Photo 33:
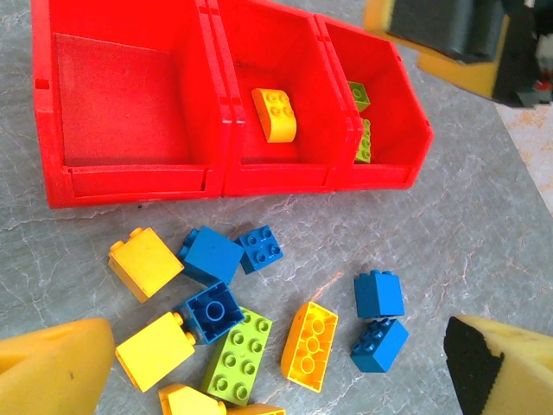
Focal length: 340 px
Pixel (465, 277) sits 0.438m from the camera.
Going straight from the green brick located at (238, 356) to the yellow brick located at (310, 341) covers 0.068m.
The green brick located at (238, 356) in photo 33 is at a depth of 0.249m.
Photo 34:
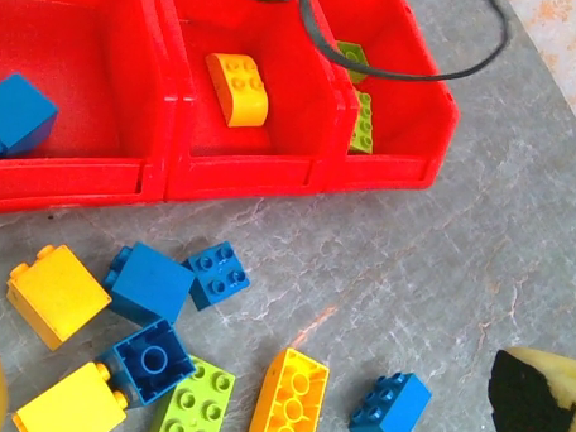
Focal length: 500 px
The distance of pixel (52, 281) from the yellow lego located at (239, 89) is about 0.198m.
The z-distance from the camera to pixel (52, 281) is 0.237m.
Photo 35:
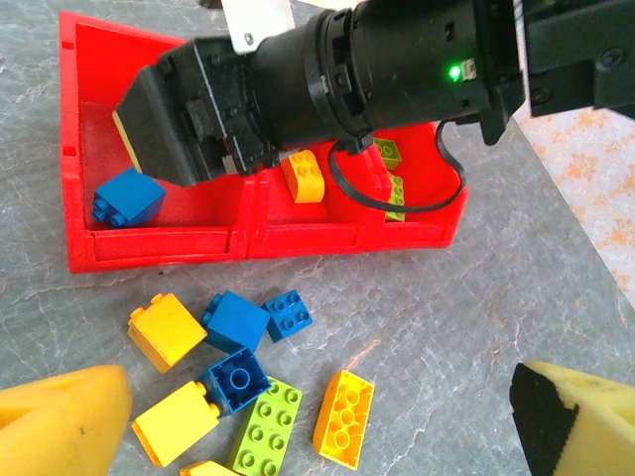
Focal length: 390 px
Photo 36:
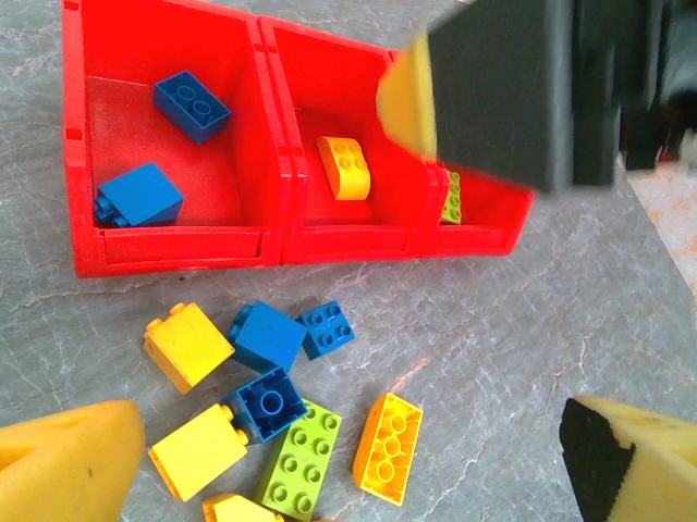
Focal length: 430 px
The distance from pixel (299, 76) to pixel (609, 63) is 0.302m.
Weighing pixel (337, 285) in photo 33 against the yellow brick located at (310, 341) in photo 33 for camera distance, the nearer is the yellow brick located at (310, 341) in photo 33.
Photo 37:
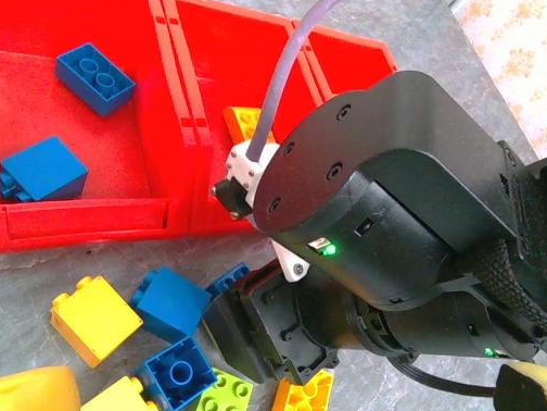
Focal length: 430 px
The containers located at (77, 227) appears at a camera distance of 0.254m.
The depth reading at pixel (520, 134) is 0.712m.
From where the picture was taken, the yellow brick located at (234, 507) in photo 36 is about 0.220m away.
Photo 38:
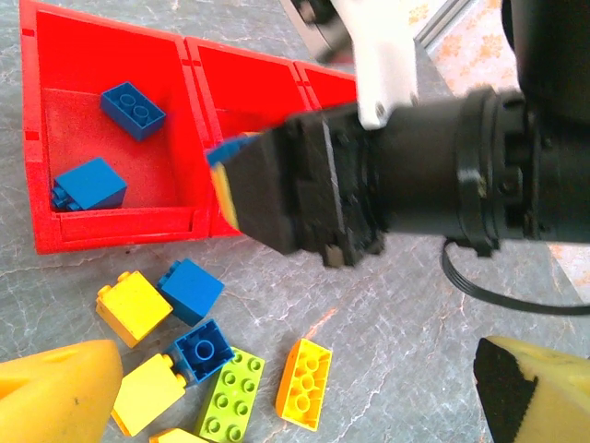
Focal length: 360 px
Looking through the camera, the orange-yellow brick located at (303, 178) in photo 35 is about 0.387m away.
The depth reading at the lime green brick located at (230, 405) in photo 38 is 0.259m.
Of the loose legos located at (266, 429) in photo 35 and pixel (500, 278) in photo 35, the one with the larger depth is pixel (500, 278) in photo 35.
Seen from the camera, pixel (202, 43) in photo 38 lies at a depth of 0.333m.
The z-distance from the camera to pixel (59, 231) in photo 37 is 0.249m.
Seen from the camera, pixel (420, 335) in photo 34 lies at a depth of 0.401m.
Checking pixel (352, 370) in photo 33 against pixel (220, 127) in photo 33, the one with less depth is pixel (220, 127) in photo 33.
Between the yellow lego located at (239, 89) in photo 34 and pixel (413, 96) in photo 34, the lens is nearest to the yellow lego located at (239, 89) in photo 34.
